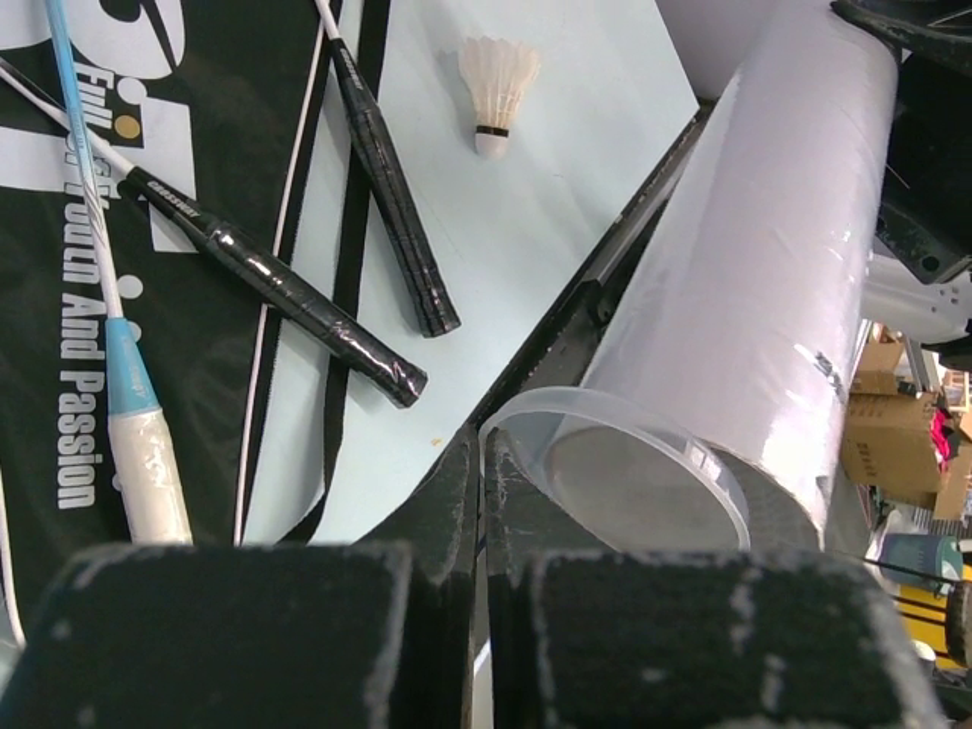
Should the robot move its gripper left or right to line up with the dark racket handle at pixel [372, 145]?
Left.
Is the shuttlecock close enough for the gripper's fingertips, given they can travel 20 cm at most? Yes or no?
No.
